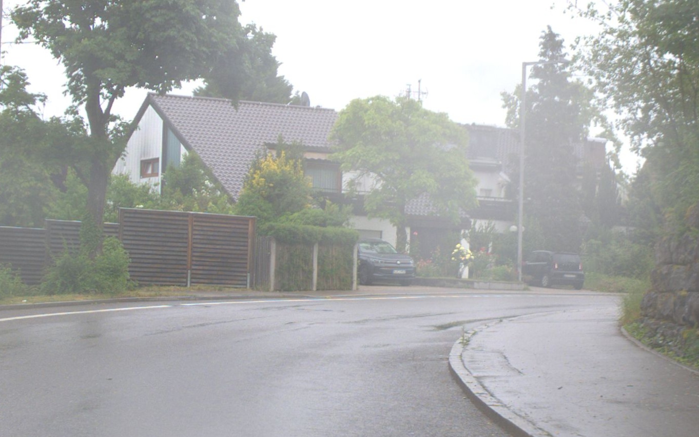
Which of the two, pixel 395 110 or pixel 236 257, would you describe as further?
pixel 395 110

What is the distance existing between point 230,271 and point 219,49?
10.3 meters

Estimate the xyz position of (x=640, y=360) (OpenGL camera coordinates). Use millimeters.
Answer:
(3211, -1557, -19439)

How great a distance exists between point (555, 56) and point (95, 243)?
4103 cm

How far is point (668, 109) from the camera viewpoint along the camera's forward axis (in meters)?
33.3

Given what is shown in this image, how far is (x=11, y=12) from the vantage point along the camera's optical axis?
35.7 metres

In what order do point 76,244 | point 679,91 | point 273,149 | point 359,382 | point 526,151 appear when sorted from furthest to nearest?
1. point 526,151
2. point 273,149
3. point 76,244
4. point 679,91
5. point 359,382

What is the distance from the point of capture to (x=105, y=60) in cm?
4029

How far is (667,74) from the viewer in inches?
1323

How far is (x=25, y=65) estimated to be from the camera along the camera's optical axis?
40.2 m

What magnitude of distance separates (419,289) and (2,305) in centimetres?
2342

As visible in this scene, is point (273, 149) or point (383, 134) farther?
point (383, 134)

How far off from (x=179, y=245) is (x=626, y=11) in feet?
59.6

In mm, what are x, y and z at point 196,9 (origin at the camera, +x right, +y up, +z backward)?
(-3439, 4667, -39589)

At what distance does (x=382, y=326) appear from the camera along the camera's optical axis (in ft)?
97.5

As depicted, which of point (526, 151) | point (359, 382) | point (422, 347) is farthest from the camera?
point (526, 151)

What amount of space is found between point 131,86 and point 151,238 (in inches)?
257

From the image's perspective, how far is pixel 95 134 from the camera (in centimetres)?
4047

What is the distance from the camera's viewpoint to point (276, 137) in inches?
2823

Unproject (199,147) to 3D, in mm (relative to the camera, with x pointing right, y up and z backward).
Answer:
(-5991, 2806, -70231)

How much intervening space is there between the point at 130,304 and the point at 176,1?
25.1 feet

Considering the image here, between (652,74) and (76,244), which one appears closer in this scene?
(652,74)

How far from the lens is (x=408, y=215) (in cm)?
6546
